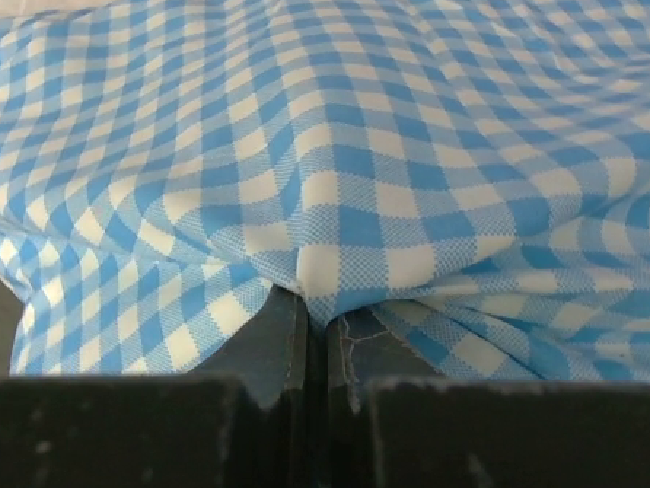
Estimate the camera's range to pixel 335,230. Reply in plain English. It's roughly 5.0 inches from the lens.
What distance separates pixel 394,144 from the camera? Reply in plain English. I'd say 6.2 inches.
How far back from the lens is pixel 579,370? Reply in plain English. About 5.6 inches.
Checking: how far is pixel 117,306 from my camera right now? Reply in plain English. Pixel 117,306 sits about 6.2 inches away.
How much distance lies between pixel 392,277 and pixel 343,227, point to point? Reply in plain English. approx 0.6 inches
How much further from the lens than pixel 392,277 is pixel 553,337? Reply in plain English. Looks like 0.9 inches.
